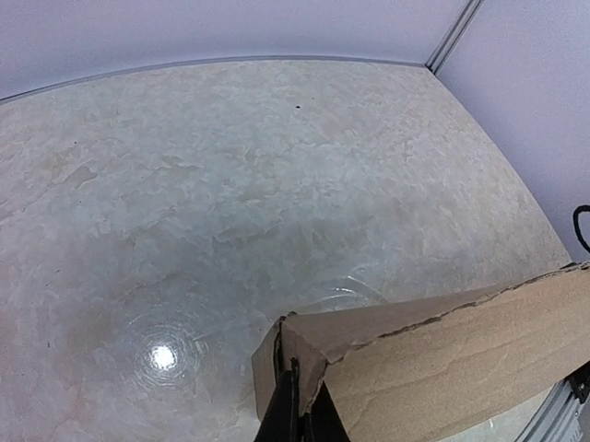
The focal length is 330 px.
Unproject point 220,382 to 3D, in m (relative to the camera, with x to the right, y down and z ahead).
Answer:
(-0.066, 0.140, 0.256)

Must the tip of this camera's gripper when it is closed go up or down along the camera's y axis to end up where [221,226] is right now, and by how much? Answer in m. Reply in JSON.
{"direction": "up", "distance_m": 0.045}

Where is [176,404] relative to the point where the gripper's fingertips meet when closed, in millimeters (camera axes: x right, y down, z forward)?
(-103, 104, 139)

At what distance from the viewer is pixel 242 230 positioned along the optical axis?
0.341 meters

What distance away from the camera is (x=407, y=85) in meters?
0.636

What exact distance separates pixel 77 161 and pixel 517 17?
0.895m

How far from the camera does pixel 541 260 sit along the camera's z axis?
47.3 cm

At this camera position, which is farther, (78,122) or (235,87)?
(235,87)

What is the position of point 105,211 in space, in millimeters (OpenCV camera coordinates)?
(-202, -11, 305)

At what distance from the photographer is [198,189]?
1.157 feet

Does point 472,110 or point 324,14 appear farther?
point 472,110

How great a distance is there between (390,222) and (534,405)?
342mm

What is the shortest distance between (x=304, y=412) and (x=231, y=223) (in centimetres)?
28.2

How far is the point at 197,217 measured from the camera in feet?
1.094

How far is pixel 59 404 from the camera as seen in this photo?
0.647 feet

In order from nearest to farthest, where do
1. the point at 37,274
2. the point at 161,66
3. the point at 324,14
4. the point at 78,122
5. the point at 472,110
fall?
the point at 37,274 → the point at 78,122 → the point at 161,66 → the point at 324,14 → the point at 472,110

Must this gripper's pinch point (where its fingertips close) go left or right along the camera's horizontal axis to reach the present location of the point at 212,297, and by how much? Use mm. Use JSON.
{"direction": "left", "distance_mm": 80}

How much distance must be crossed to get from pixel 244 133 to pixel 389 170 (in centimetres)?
21.3

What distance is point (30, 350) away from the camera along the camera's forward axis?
211mm

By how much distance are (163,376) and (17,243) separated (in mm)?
210

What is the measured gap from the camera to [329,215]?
38.4 cm

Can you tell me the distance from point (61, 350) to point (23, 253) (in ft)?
0.366

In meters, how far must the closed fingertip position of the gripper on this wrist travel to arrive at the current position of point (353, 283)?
0.259

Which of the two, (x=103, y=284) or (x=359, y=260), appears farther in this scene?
(x=359, y=260)

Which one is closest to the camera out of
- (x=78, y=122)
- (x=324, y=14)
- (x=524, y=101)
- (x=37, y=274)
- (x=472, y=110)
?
(x=37, y=274)

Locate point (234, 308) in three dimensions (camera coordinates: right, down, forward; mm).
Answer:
(-58, 81, 296)

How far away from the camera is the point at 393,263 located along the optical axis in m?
0.374
